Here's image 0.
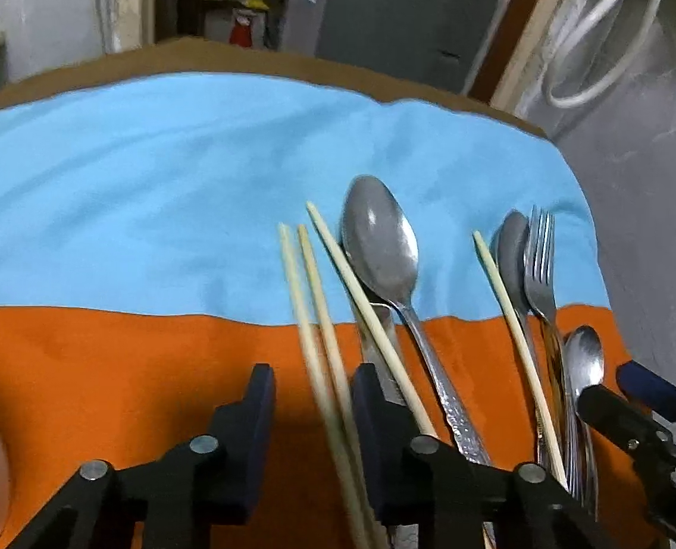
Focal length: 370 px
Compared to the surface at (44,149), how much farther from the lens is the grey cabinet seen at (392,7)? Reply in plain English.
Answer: The grey cabinet seen at (392,7) sits 61.0 cm further back.
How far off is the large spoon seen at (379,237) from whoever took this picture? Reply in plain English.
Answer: Close to 15.1 cm.
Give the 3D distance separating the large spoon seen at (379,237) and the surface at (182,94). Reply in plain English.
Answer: About 13.3 cm.
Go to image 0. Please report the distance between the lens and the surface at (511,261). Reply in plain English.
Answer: 17.3 cm.
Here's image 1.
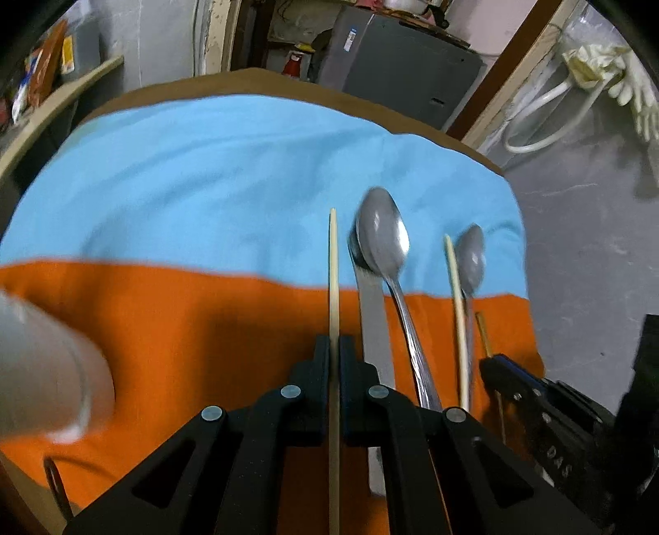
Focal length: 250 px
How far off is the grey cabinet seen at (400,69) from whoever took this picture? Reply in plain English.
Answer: About 65.1 cm from the camera.
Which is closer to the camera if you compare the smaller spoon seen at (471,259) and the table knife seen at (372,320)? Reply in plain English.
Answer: The table knife is nearer the lens.
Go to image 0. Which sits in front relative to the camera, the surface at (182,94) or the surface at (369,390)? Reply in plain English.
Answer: the surface at (369,390)
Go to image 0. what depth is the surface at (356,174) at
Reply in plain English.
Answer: 18.4 cm, roughly.
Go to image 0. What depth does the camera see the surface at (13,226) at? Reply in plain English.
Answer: It's about 11.1 cm away.
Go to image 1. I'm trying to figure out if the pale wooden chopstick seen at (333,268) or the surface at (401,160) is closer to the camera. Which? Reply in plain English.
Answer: Should be the pale wooden chopstick seen at (333,268).
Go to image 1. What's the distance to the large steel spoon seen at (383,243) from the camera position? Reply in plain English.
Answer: Maybe 14.7 cm.
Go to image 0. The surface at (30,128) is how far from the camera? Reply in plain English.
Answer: Approximately 13.8 cm.
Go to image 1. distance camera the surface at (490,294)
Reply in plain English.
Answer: Around 18.3 cm.
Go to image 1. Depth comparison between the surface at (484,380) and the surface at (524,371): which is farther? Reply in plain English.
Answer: The surface at (484,380), it's more distant.
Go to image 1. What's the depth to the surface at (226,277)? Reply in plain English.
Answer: Roughly 12.2 cm from the viewpoint.
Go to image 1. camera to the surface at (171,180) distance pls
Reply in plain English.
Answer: Maybe 12.3 cm.
